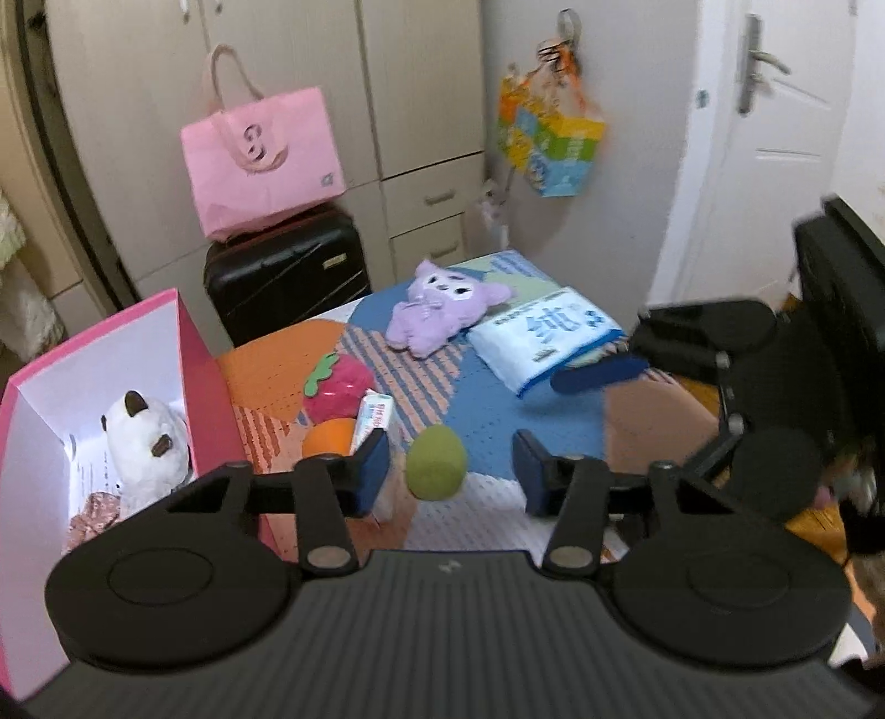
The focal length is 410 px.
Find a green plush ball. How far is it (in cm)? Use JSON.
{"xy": [437, 462], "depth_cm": 24.8}
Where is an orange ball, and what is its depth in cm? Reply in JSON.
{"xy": [329, 437], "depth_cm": 26.0}
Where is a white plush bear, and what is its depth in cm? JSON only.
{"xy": [147, 443], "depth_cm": 22.7}
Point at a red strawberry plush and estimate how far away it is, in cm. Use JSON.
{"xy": [338, 387], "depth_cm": 29.3}
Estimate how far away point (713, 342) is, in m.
0.176
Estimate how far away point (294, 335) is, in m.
0.386
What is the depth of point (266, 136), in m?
0.708
